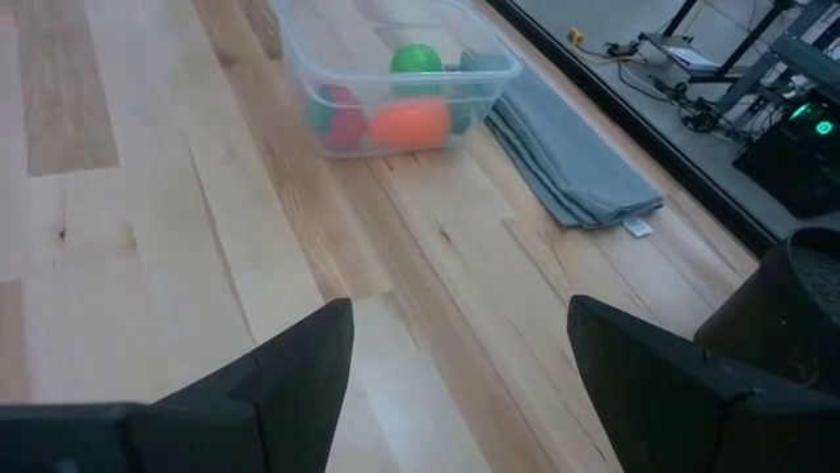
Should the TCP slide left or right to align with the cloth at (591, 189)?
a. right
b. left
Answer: a. right
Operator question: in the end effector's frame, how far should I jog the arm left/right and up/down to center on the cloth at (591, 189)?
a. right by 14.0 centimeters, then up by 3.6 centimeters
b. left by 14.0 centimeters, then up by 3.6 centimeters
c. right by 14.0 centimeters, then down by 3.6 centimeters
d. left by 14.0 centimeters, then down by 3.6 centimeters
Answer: c. right by 14.0 centimeters, then down by 3.6 centimeters
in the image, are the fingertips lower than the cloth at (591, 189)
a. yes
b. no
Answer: a. yes
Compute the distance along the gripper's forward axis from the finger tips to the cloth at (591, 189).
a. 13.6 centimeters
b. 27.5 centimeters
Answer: b. 27.5 centimeters
